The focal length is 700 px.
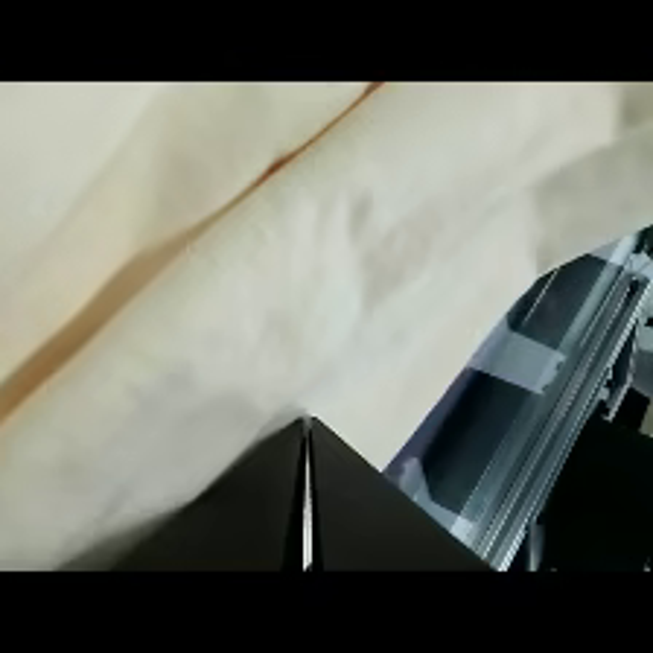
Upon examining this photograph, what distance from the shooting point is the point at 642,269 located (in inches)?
23.05

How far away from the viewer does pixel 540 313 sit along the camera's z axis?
42.9cm

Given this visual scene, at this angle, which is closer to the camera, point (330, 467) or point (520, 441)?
point (330, 467)

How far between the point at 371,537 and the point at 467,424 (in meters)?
0.282

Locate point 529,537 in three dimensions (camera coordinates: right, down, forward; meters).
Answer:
(0.161, 0.144, 0.501)

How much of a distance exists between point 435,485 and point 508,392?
0.260ft

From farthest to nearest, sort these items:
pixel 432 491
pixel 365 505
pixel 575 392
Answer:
1. pixel 575 392
2. pixel 432 491
3. pixel 365 505

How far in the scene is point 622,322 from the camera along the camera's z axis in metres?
0.565

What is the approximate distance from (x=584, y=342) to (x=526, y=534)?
0.145m

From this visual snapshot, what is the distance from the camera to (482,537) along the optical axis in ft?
1.512

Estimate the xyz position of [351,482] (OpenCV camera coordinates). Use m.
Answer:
(0.009, 0.029, 0.139)

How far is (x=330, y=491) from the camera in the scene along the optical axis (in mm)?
135

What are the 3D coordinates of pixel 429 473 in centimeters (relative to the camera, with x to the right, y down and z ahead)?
(6.7, 7.3, 37.5)

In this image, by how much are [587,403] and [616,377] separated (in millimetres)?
76

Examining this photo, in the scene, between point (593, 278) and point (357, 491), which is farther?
point (593, 278)

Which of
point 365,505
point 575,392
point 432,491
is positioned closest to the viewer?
point 365,505

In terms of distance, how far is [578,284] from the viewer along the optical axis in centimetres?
46.2

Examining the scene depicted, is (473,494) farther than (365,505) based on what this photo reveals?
Yes

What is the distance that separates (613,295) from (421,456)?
0.888ft

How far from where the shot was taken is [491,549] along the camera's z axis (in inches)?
18.55

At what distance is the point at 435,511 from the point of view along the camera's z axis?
393mm

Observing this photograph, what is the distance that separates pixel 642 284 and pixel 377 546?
1.793ft

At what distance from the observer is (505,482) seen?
1.525 feet
